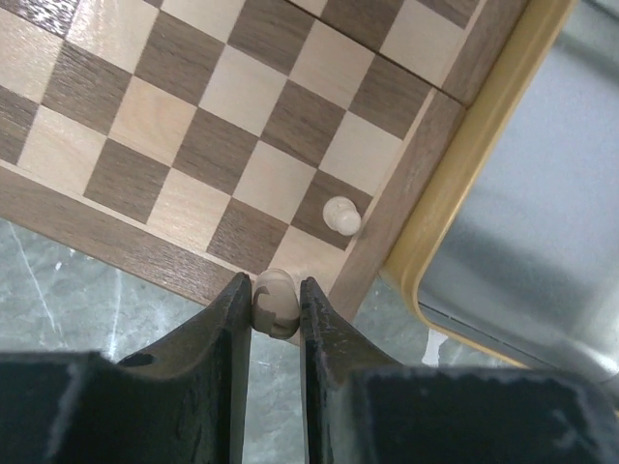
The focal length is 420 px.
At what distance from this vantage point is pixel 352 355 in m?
0.080

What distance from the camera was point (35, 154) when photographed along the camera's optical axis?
0.594 ft

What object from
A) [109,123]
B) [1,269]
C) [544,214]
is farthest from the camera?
[544,214]

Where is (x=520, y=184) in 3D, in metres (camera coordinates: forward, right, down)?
(0.233, 0.116, -0.026)

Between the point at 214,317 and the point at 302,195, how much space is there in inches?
4.17

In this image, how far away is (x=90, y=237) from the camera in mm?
191

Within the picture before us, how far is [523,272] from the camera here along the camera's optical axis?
9.63 inches

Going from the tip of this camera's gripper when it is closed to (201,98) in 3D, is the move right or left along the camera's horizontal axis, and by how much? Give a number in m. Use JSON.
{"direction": "left", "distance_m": 0.037}

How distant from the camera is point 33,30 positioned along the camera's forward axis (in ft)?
0.561

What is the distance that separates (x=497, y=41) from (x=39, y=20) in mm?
202

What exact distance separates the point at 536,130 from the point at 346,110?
0.110 meters

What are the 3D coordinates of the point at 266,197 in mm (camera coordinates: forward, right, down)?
(198, -21, -16)

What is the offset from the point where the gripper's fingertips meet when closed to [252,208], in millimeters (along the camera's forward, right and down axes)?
(49, -16, -30)

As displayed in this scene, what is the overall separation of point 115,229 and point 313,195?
3.72 inches

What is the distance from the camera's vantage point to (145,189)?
0.190 meters

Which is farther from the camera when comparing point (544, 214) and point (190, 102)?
point (544, 214)

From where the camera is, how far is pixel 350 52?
0.619 ft

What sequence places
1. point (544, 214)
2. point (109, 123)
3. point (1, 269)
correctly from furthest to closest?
point (544, 214) > point (1, 269) > point (109, 123)

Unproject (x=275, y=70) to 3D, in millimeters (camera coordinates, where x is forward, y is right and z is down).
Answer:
(186, -15, -72)

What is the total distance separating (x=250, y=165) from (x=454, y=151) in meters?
0.095

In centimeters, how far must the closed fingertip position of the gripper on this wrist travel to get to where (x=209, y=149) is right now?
7.8

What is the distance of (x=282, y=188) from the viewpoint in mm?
198

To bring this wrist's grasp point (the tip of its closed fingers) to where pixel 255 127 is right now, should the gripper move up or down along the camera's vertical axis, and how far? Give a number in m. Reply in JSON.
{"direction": "up", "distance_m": 0.066}

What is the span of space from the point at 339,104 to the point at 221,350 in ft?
0.460

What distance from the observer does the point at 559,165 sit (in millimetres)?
234

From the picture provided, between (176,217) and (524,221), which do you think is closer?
(176,217)

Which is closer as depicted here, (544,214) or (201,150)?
(201,150)
